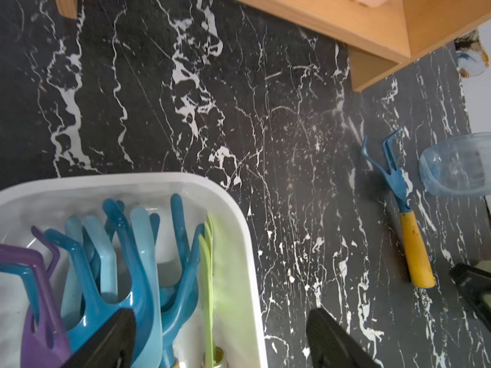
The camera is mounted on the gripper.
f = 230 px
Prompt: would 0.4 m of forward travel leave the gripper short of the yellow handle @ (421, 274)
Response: No

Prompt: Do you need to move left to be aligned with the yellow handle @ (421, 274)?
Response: No

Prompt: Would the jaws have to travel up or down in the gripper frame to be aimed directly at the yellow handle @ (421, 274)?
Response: Down

